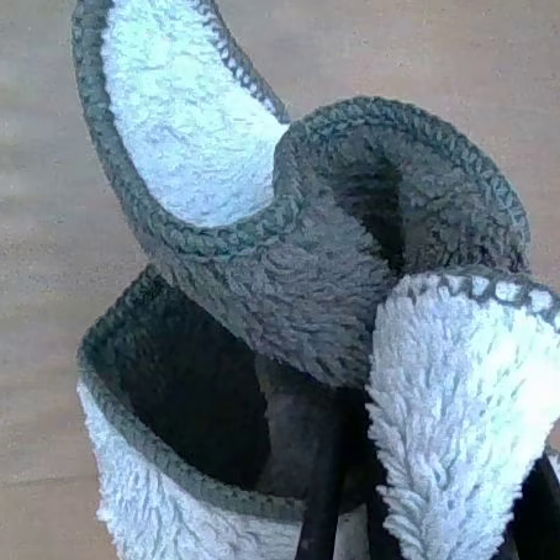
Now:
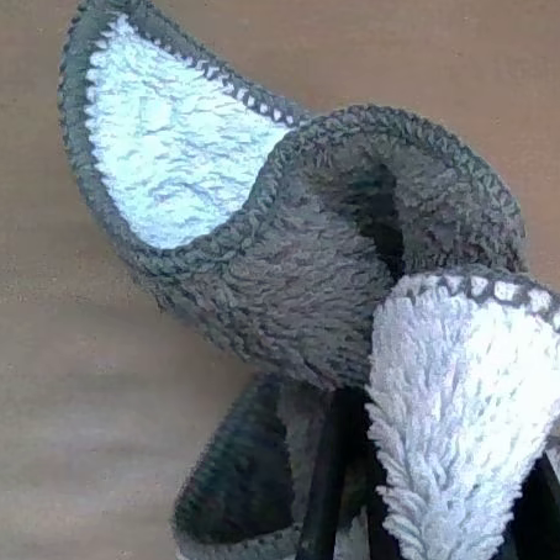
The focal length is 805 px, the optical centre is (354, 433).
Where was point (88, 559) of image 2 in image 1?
out of view
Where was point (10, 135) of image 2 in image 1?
out of view
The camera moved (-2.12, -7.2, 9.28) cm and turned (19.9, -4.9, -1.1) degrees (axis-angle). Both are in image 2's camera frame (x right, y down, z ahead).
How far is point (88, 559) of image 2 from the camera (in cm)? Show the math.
In image 1: out of view, so can't triangulate
Depth ~ 15.5 cm
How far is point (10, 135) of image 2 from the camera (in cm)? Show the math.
In image 1: out of view, so can't triangulate
Depth ~ 16.6 cm
